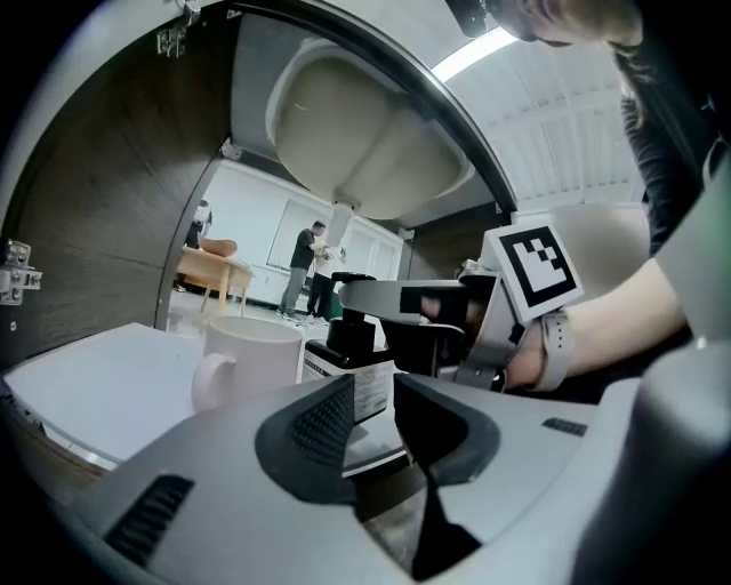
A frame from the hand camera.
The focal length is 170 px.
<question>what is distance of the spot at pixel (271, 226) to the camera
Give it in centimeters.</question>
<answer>330.8 cm</answer>
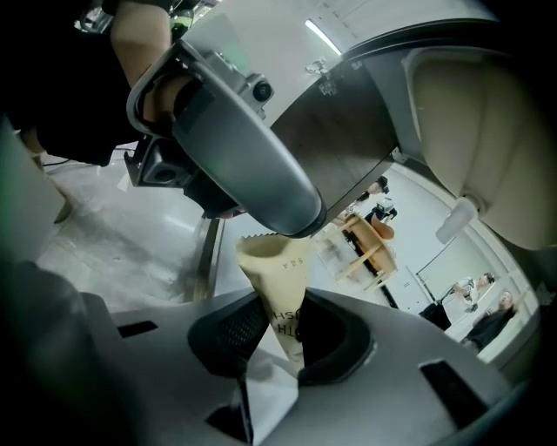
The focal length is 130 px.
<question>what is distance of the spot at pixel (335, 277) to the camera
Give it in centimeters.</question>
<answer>96.6 cm</answer>
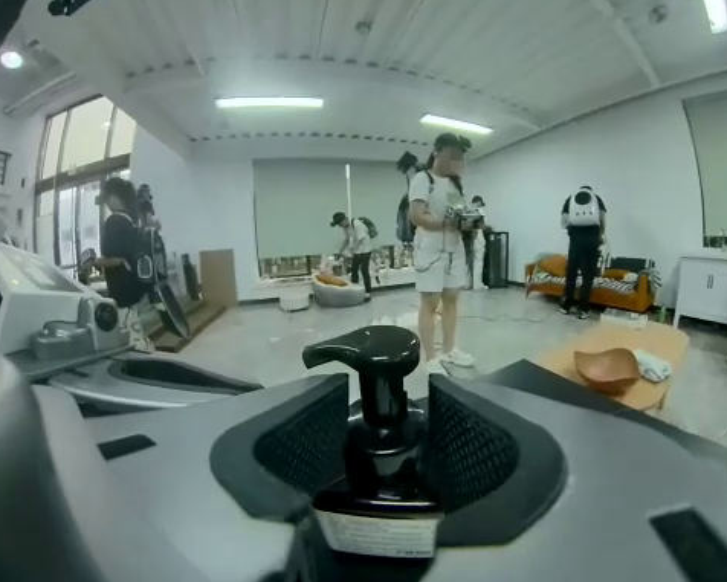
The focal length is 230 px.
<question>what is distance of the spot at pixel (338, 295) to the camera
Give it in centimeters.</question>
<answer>332.2 cm</answer>
